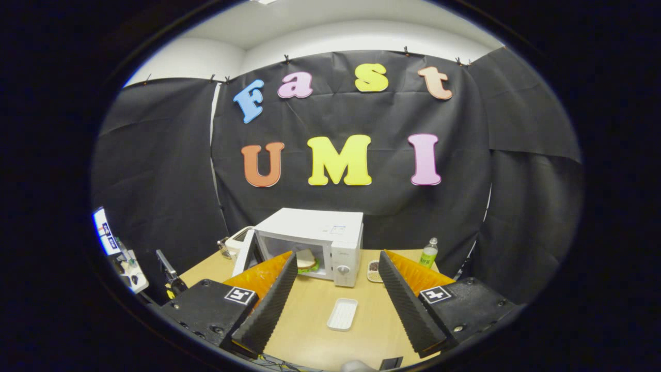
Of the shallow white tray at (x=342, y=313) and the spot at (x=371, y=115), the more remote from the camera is the spot at (x=371, y=115).
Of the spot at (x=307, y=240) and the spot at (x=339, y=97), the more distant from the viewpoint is the spot at (x=339, y=97).
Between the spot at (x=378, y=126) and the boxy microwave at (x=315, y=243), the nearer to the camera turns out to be the boxy microwave at (x=315, y=243).
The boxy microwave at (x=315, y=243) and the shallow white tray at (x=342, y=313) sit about 30.8 cm from each other.
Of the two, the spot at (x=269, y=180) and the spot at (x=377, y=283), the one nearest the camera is the spot at (x=377, y=283).
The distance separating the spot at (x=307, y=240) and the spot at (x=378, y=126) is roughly 71.8 cm.
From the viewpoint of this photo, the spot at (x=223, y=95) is 90.5 cm away.
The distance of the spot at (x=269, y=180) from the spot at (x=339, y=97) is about 70.7 cm.
